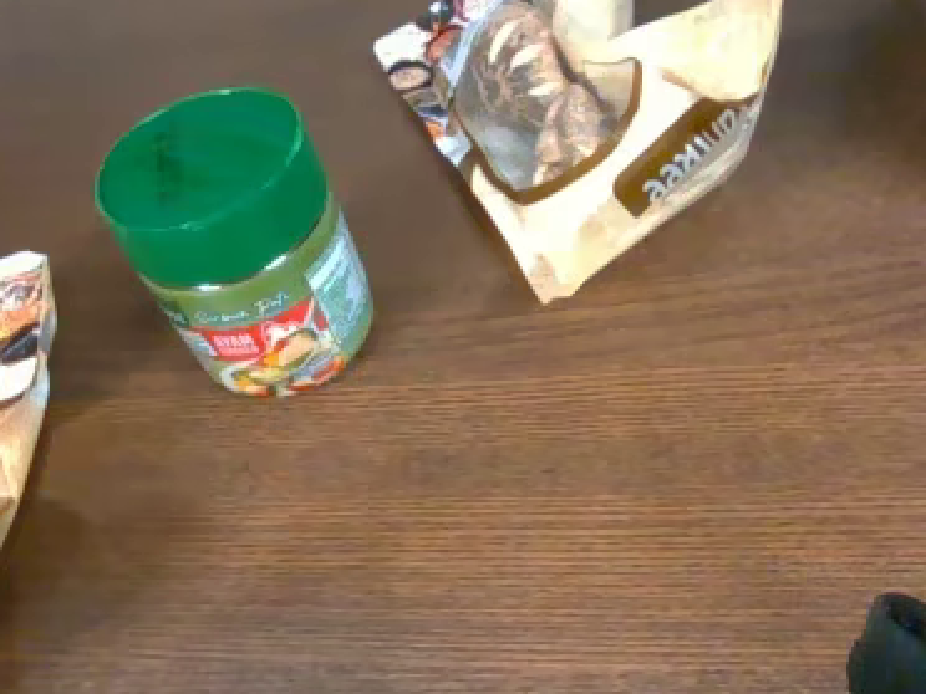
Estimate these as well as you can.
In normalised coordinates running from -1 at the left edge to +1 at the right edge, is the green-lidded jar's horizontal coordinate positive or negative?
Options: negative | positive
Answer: negative
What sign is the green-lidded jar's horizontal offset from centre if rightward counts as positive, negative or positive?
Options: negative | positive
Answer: negative
